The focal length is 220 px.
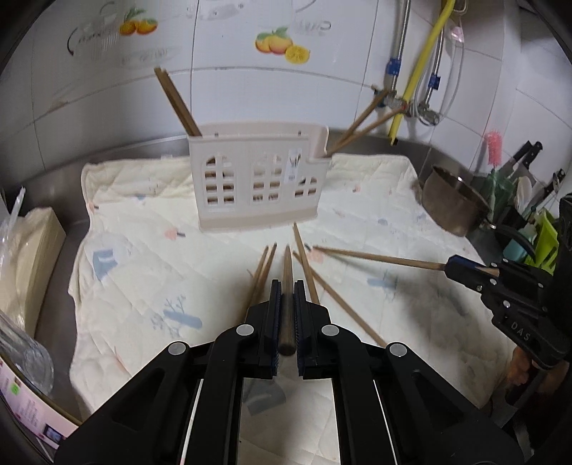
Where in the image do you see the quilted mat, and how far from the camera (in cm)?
(142, 271), 23.5 cm

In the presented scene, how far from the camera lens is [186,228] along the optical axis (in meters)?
0.303

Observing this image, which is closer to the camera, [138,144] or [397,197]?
[138,144]

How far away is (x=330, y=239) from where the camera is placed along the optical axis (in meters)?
0.328

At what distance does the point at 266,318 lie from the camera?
9.1 cm

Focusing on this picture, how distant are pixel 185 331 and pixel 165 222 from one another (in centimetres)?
18.0

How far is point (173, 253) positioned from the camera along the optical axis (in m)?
0.268

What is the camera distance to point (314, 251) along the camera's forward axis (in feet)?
1.002

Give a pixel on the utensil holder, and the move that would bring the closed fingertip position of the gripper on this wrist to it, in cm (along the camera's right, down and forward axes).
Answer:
(257, 186), offset (-3.9, -9.3, 15.1)

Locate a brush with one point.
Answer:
[493,144]

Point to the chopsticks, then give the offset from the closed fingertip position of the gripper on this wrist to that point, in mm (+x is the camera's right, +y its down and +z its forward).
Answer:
[304, 264], offset (21, 9, 151)

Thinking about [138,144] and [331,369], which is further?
[138,144]

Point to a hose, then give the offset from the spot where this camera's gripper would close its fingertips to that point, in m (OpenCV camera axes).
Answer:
(422, 68), offset (0.300, -0.399, 0.189)

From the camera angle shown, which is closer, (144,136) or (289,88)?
(144,136)

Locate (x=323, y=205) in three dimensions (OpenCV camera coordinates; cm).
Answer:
(6.5, -4.7, 39.7)

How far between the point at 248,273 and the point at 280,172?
133 millimetres

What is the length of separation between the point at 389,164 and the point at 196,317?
0.519 m

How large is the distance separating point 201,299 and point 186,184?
19.8 centimetres

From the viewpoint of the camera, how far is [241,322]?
0.214 meters

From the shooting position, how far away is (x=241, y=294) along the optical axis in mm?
241

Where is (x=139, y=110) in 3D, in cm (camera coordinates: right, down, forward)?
(-24.1, -19.4, 25.5)

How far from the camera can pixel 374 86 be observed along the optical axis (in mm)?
372
